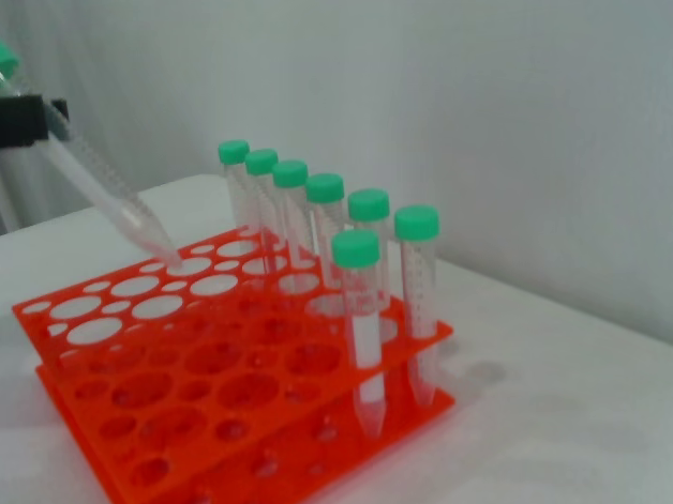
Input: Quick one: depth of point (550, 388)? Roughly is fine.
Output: 36 centimeters from the camera.
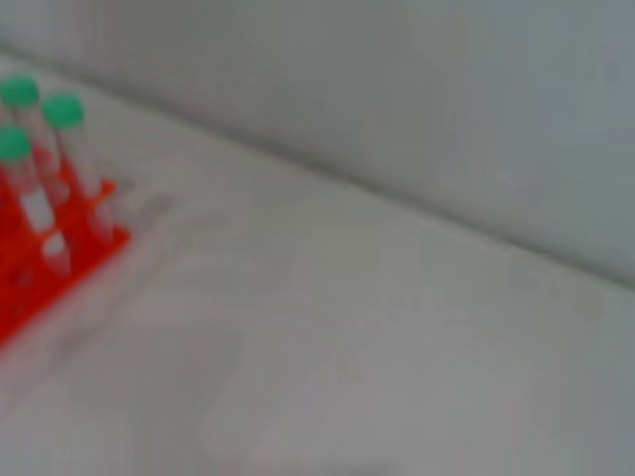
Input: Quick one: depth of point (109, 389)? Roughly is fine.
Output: 35 centimeters from the camera.
